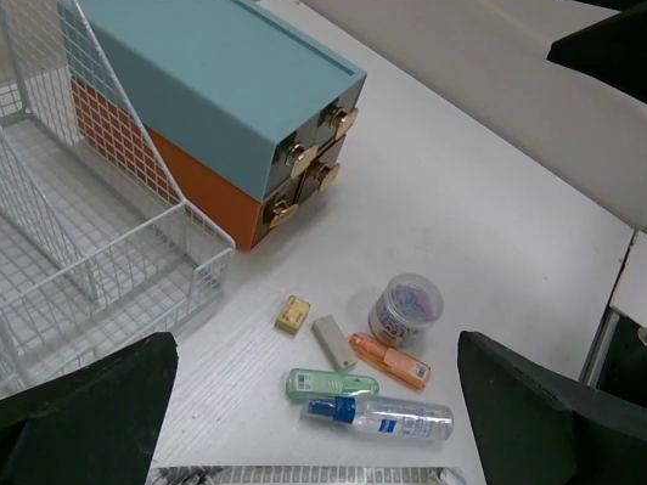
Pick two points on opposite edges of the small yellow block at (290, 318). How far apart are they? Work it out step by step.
Actual span ≈ 3.6 cm
Opposite edges: (283, 330), (302, 299)
Span in the image = sqrt((302 - 283)^2 + (330 - 299)^2) = 36 px
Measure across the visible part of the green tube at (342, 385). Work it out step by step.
Actual span ≈ 8.7 cm
Opposite edges: (286, 385), (378, 385)
Span in the image = 378 - 286 = 92 px
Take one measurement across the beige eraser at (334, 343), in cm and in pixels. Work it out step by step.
Actual span ≈ 5.7 cm
Opposite edges: (319, 318), (350, 369)
Span in the image = sqrt((350 - 319)^2 + (369 - 318)^2) = 60 px
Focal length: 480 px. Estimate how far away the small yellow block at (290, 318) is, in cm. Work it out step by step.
Depth = focal length * actual span / span in the image = 480 * 3.6 / 36 = 48.0 cm
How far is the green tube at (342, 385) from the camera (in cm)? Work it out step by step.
Depth = focal length * actual span / span in the image = 480 * 8.7 / 92 = 45.4 cm
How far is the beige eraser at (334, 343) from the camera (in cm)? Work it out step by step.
Depth = focal length * actual span / span in the image = 480 * 5.7 / 60 = 45.6 cm
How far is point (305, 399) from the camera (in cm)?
42.2
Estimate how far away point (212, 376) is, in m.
0.413
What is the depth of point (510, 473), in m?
0.107
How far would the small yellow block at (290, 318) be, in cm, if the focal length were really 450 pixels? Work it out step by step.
Depth = focal length * actual span / span in the image = 450 * 3.6 / 36 = 45.0 cm
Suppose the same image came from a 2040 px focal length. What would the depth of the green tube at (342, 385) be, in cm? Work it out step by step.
Depth = focal length * actual span / span in the image = 2040 * 8.7 / 92 = 192.9 cm
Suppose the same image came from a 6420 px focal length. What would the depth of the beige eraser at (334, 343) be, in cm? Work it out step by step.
Depth = focal length * actual span / span in the image = 6420 * 5.7 / 60 = 609.9 cm
